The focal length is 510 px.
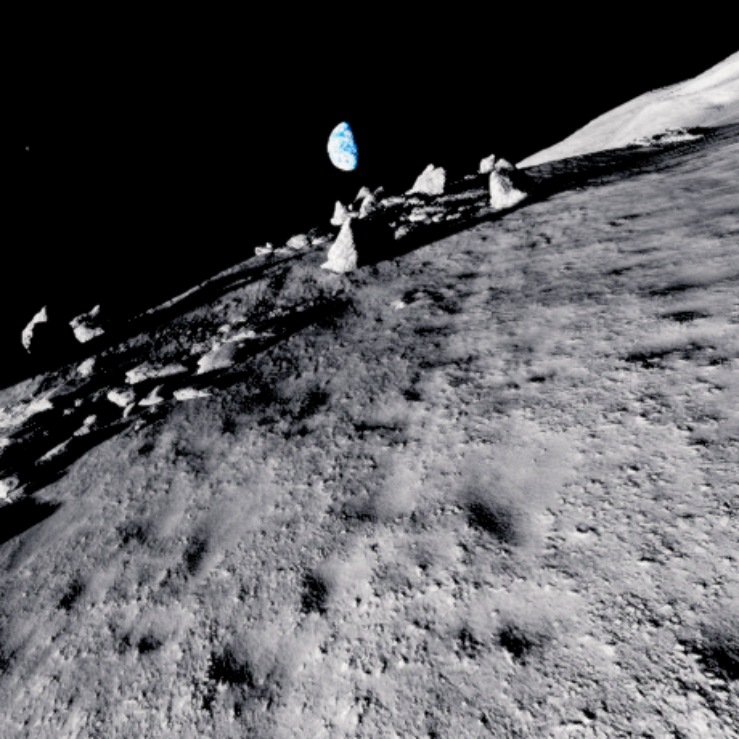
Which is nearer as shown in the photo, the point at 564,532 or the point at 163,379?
the point at 564,532

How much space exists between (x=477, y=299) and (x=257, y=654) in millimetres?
9467

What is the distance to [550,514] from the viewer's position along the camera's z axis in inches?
189

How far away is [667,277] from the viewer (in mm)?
8553

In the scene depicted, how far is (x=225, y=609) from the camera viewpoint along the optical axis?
227 inches

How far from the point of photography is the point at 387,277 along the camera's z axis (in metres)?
18.5

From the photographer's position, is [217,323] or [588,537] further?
[217,323]

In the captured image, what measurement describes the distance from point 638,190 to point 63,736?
19468 millimetres

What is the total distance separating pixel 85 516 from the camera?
930 cm

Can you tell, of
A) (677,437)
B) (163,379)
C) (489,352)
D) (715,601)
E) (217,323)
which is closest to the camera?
(715,601)

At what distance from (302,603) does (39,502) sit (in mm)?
8014

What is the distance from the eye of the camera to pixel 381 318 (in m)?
14.1

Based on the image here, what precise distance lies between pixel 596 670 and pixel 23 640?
22.9ft

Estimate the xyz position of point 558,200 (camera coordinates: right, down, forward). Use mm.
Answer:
(8009, -7281, 21695)

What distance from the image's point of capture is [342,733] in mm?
3896

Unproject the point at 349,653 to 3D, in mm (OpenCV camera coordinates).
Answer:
(-178, 2383, 4531)

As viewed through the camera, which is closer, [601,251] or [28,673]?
[28,673]

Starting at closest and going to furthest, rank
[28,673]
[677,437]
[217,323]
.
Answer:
1. [677,437]
2. [28,673]
3. [217,323]

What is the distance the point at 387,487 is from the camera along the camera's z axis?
663cm

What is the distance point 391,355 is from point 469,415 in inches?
159

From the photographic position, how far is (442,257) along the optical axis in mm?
18295

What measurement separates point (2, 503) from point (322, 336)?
836 centimetres

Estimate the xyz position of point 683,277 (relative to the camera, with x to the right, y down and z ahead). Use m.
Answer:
(4.98, -1.50, 8.25)
